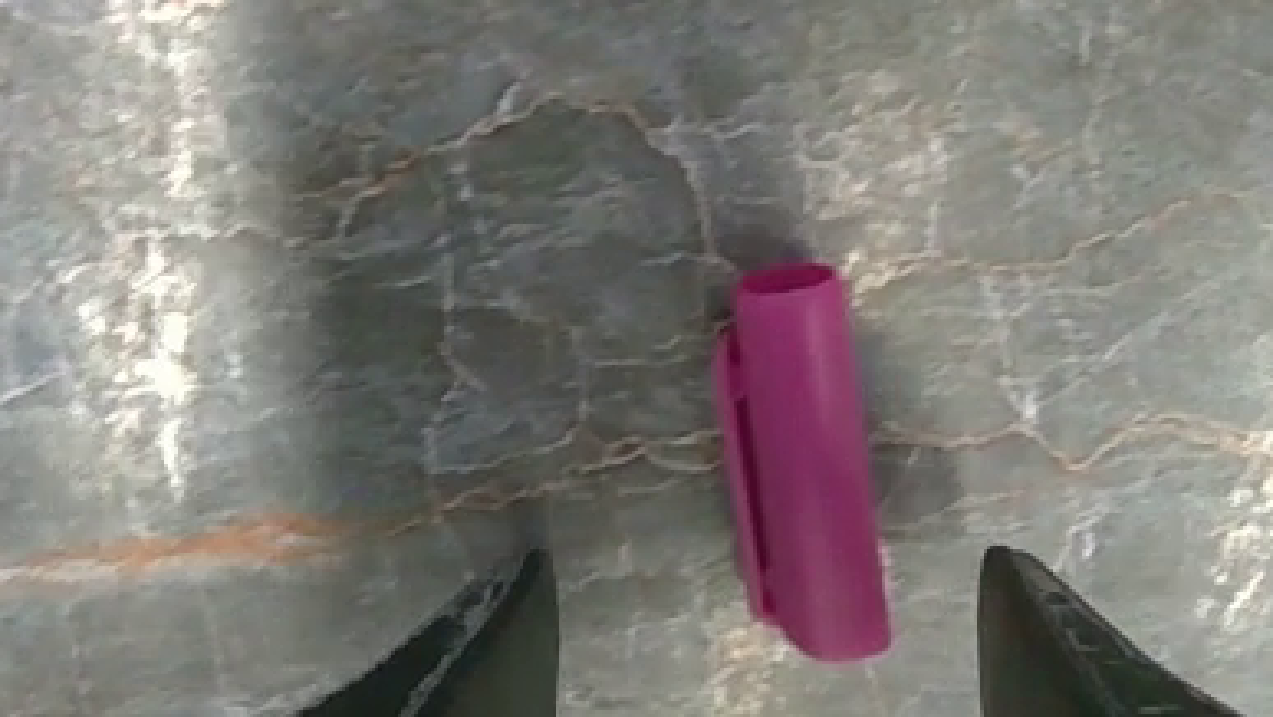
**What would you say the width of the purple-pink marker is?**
Side to side, the width of the purple-pink marker is about 1.4 cm.

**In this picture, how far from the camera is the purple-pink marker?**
Seen from the camera, the purple-pink marker lies at a depth of 14.0 cm.

